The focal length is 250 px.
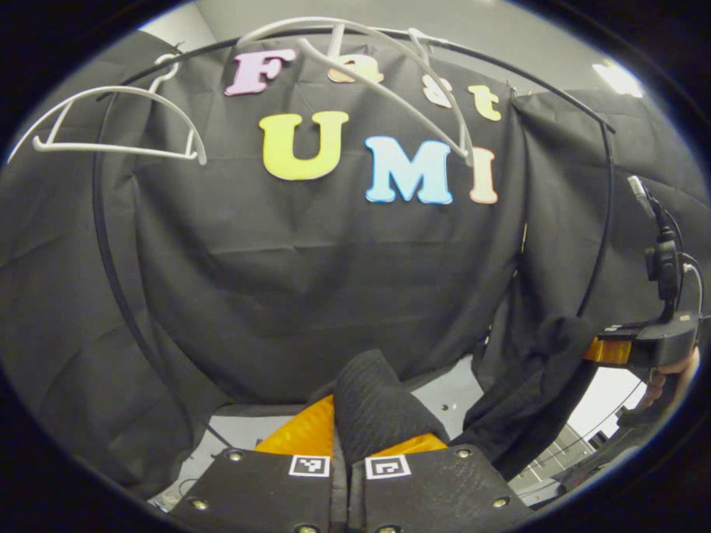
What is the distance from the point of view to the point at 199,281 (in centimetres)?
73.9

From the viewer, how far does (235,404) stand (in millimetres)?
1021

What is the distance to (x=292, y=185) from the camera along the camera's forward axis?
0.759 m

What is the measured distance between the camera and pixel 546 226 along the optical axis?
0.802 metres

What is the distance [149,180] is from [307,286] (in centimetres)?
73.5

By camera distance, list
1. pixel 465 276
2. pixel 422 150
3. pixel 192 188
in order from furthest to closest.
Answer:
pixel 465 276, pixel 422 150, pixel 192 188

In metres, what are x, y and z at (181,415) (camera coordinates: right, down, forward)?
(-0.756, 0.740, 0.691)

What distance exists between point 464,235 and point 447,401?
3.052ft

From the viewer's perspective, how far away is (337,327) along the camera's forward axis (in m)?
0.914

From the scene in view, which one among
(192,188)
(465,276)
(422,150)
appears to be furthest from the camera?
(465,276)

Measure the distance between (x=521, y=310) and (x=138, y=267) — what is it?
1649 millimetres

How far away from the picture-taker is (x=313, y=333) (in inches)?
35.38

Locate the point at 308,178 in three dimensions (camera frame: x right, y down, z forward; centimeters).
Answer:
(-15.4, -33.4, 76.7)

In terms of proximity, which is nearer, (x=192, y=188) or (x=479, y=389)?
(x=192, y=188)

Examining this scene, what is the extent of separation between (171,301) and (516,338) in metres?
1.539

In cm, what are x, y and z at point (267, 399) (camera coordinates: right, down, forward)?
(-42.8, 73.8, 100.1)

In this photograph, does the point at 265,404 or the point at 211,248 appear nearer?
the point at 211,248

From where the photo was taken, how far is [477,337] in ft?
3.729

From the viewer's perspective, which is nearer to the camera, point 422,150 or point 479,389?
point 422,150

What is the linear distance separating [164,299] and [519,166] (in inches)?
59.75

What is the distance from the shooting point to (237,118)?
661mm

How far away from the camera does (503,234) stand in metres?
0.938

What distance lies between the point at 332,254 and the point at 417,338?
0.568m
